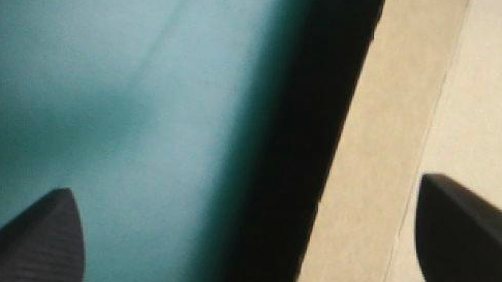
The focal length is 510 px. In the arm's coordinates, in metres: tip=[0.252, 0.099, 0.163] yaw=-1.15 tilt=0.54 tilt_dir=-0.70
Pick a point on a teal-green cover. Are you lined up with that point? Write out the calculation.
Teal-green cover: at (71, 18)
Where the gripper would land: (129, 138)
Gap right in the picture ≈ -0.018 m
Gap up in the picture ≈ 0.048 m
Picture right, in the arm's axes = (cos(yaw), sin(yaw)) = (cos(-1.15), sin(-1.15)) = (0.408, -0.913)
Picture up, in the arm's axes = (-sin(yaw), cos(yaw)) = (0.913, 0.408)
Move = gap right · picture right + gap up · picture up = -0.018 · (0.408, -0.913) + 0.048 · (0.913, 0.408) = (0.036, 0.036) m
Target = tip + move = (0.252, 0.099) + (0.036, 0.036) = (0.288, 0.135) m
Length of the move = √(0.036² + 0.036²) = 0.051 m
Lined up (within 0.02 m)? 0.051 ≥ 0.02, so no
